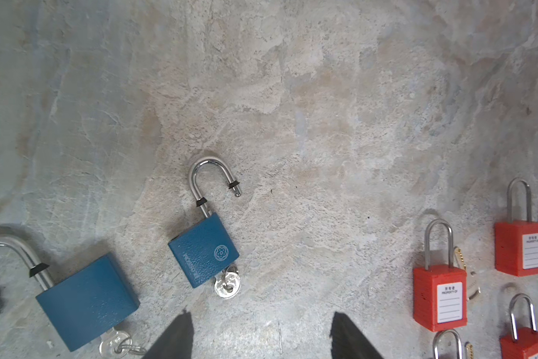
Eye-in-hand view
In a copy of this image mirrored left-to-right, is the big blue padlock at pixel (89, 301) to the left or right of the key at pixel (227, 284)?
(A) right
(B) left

A

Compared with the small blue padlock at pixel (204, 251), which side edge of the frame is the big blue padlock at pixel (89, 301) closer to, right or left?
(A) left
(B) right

A

